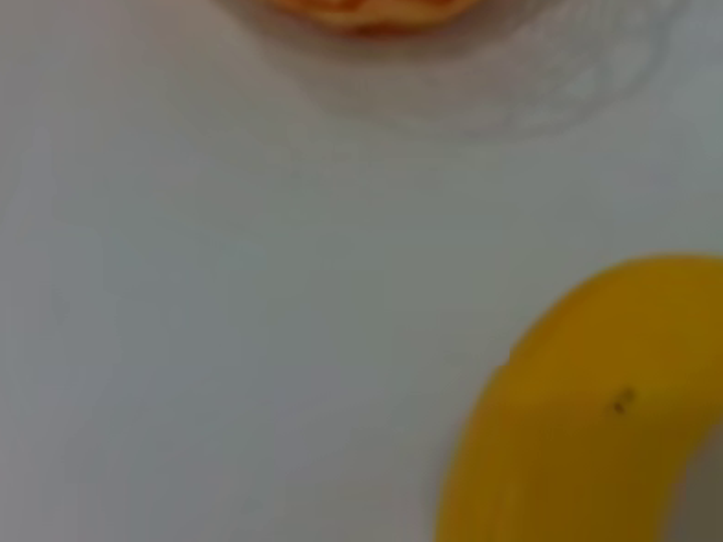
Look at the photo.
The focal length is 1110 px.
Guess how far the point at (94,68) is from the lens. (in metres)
0.293 metres
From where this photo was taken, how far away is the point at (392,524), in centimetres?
23.5 centimetres
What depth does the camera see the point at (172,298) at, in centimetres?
25.9 centimetres
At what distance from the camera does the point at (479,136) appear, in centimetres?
28.0 centimetres
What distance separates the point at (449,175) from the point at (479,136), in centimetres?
1.4 centimetres
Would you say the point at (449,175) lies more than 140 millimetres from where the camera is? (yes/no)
Yes
